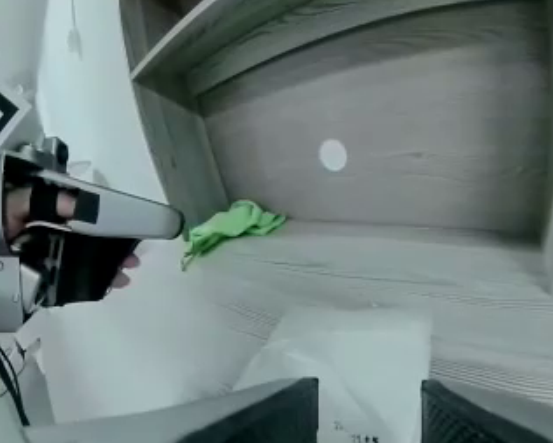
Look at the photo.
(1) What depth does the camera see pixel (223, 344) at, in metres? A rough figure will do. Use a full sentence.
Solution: Pixel (223, 344) appears at a camera distance of 0.25 metres.
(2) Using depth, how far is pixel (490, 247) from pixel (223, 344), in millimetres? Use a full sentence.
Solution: The distance separating pixel (490, 247) and pixel (223, 344) is roughly 313 millimetres.
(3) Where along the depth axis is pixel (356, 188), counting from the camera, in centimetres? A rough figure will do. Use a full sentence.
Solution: Pixel (356, 188) sits 40 centimetres from the camera.
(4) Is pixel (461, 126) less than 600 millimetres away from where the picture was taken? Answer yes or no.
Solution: Yes.
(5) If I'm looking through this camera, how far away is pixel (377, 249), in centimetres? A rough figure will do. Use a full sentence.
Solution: The camera is separated from pixel (377, 249) by 32 centimetres.
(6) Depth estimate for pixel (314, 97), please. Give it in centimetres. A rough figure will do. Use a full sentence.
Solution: In this image, the depth of pixel (314, 97) is roughly 39 centimetres.
